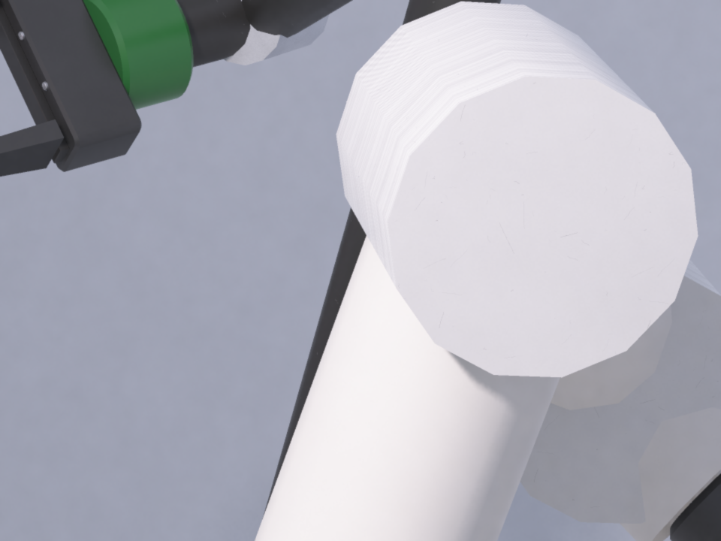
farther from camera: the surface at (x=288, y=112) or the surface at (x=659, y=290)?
the surface at (x=288, y=112)
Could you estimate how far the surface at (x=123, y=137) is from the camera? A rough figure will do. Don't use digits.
six feet
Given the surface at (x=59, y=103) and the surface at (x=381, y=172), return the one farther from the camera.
the surface at (x=59, y=103)
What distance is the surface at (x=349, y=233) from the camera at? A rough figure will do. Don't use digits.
five feet
